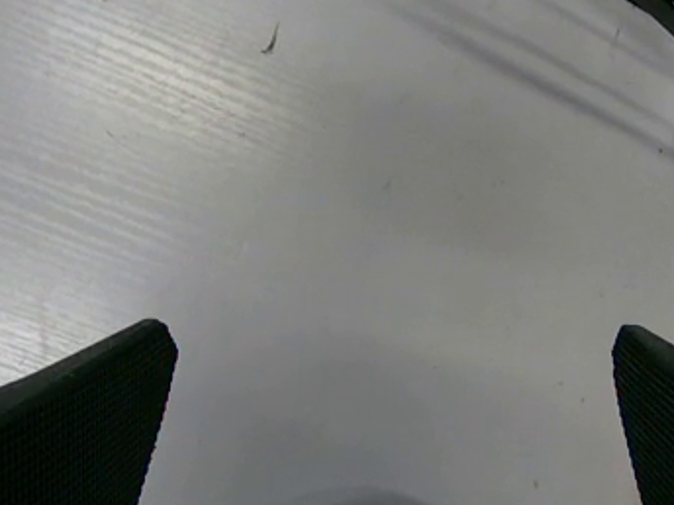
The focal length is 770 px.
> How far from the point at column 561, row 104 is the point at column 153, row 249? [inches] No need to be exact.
~8 inches
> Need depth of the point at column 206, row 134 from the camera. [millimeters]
~332 millimeters
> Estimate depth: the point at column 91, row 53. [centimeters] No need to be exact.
~32 centimeters
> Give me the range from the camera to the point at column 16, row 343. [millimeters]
~326 millimeters
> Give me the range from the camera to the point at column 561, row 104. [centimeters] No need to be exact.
~36 centimeters
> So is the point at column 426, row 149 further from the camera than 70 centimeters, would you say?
No
